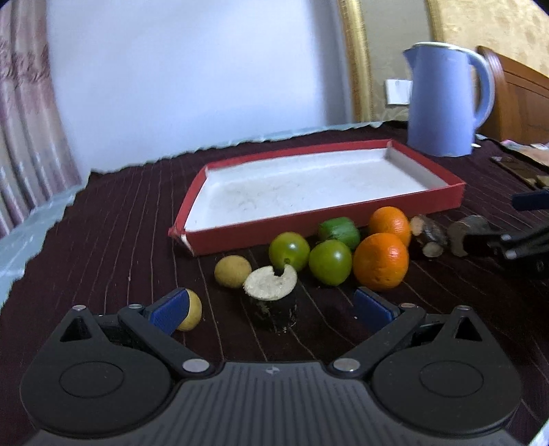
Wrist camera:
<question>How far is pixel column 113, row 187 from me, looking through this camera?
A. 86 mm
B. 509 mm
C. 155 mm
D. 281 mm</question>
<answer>B. 509 mm</answer>
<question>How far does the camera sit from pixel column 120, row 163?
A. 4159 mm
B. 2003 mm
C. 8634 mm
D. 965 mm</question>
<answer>D. 965 mm</answer>
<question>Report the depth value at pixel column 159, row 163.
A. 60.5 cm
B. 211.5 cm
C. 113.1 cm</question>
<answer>A. 60.5 cm</answer>
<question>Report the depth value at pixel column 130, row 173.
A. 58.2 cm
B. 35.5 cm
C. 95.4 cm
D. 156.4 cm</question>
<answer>A. 58.2 cm</answer>
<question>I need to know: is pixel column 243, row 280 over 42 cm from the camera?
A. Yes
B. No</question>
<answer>B. No</answer>
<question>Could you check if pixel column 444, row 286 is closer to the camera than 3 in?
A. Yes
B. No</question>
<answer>B. No</answer>
